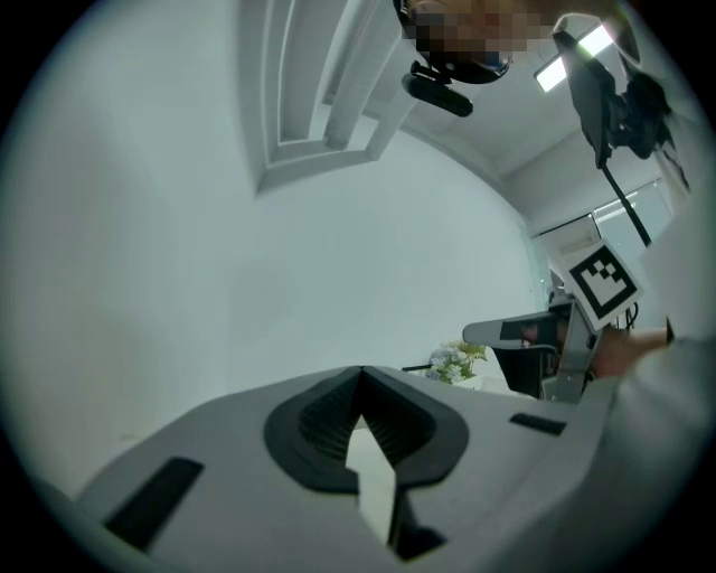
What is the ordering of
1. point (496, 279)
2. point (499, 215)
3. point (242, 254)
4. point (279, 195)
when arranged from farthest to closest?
point (499, 215), point (496, 279), point (279, 195), point (242, 254)

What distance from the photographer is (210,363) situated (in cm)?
34.2

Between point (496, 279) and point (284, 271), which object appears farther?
point (496, 279)

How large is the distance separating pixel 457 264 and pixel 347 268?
654 millimetres

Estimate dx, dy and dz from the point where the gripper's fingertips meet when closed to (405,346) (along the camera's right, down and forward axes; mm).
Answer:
(191, 201, 549)

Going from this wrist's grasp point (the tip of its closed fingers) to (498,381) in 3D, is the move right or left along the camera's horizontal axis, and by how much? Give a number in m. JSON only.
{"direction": "right", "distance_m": 0.413}

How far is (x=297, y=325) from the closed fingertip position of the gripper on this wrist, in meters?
0.492

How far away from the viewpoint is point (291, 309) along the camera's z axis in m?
0.551

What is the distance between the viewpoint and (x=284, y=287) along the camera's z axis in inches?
22.02

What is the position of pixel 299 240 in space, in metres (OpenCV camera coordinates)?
(-0.218, -0.168, 0.610)

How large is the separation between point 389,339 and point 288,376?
1.299 feet

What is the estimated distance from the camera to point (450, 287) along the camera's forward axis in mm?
824

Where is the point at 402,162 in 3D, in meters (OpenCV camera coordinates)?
(0.294, -0.798, 0.949)

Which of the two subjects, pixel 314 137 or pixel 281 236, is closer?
pixel 281 236

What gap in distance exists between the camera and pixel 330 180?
2.355 ft

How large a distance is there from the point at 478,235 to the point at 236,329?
1.491m

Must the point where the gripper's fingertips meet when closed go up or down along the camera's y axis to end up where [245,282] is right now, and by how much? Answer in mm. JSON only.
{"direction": "up", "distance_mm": 60}

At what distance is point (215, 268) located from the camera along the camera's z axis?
14.92 inches

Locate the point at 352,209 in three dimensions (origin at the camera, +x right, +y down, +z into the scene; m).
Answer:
(-0.019, -0.335, 0.721)

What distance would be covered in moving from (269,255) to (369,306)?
0.418 metres

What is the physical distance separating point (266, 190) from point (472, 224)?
130.9 centimetres

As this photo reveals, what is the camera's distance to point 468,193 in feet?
3.871

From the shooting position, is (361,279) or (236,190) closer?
(236,190)

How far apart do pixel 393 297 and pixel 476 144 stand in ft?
7.549

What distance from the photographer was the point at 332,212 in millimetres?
685

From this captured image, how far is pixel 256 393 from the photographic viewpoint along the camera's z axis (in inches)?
2.55

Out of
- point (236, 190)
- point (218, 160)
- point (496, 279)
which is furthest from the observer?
point (496, 279)
